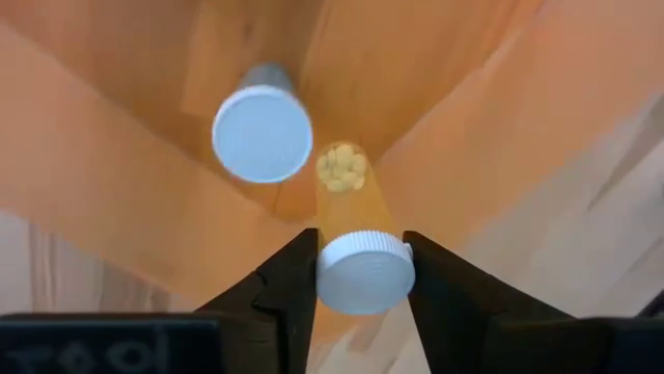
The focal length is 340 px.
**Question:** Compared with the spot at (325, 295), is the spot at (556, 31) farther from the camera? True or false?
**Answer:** True

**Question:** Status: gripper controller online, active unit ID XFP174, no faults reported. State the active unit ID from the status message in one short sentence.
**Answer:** The active unit ID is XFP174.

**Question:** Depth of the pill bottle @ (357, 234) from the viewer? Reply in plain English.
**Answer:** Roughly 0.086 metres from the viewpoint.

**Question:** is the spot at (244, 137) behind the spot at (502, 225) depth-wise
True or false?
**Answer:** False

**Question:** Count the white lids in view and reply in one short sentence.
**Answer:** There are two white lids.

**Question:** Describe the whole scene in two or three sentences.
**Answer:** A black two-fingered gripper holds a translucent orange pill bottle with a white cap and pale pills inside. Another container with a white lid stands nearby in what looks like an open wooden or cardboard-coloured box. The view is from above and somewhat blurry, with a pale, streaked surface around the box.

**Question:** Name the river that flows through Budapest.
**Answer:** The Danube

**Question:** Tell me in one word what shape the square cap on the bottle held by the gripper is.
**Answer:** Round

